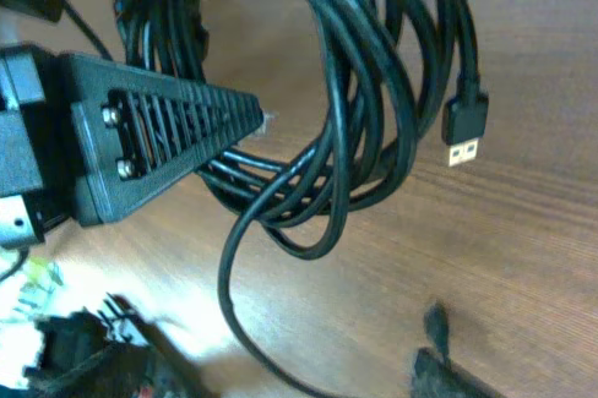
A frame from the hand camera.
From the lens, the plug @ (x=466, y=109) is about 15.3 centimeters away.
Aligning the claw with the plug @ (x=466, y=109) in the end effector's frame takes 7.3 centimeters to the right and 4.6 centimeters up.
